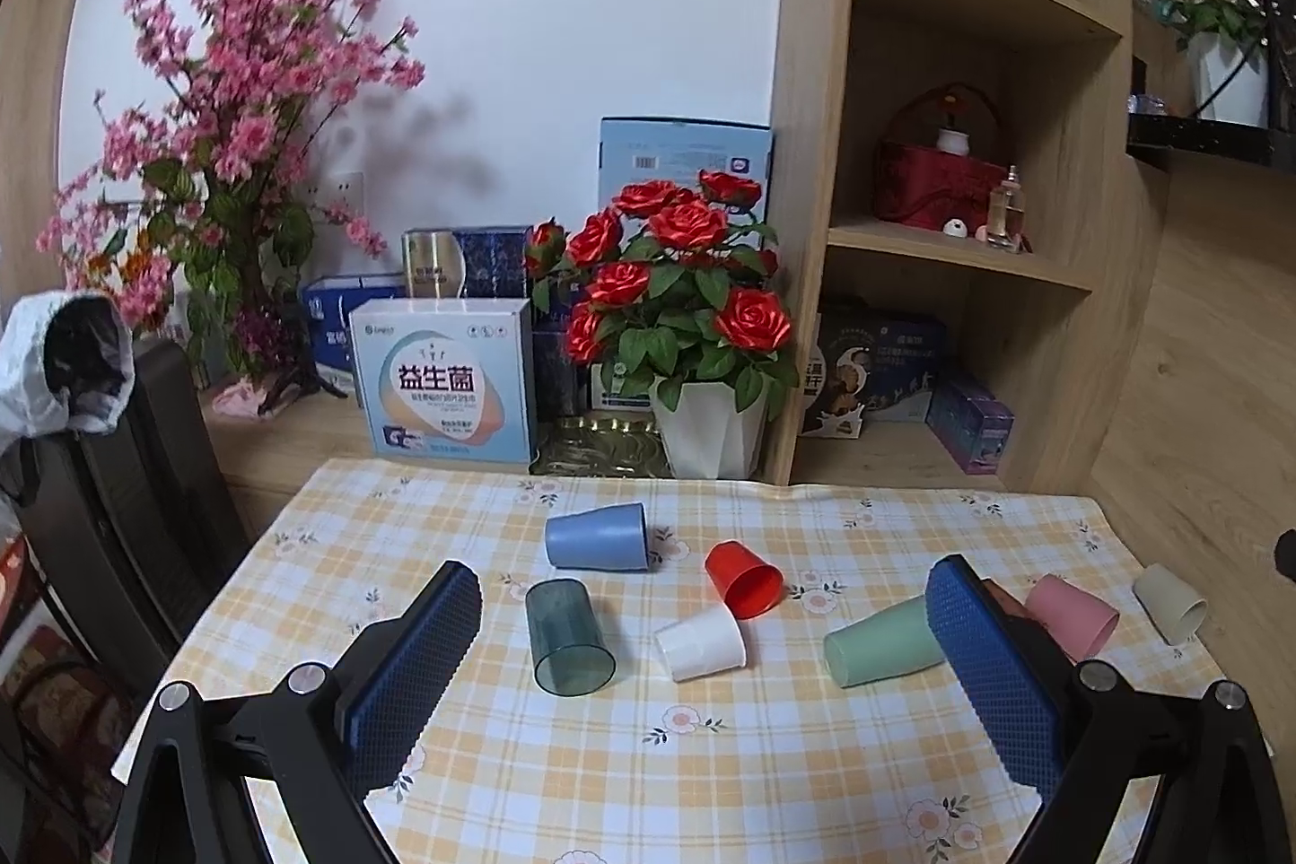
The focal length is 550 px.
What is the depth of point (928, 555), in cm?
64.3
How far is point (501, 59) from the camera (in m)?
0.804
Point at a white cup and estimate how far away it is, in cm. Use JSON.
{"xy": [705, 643], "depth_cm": 44.5}
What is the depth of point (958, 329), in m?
1.024
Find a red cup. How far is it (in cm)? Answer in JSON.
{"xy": [750, 586], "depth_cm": 55.4}
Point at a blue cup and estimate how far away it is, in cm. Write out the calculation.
Location: (606, 537)
Edges: (593, 510), (598, 570)
Apparent size = √((598 - 593)² + (570 - 510)²) = 60 px
Physical size ≈ 6.5 cm
Depth = focal length · physical size / apparent size = 550 · 6.5 / 60 = 59.6 cm
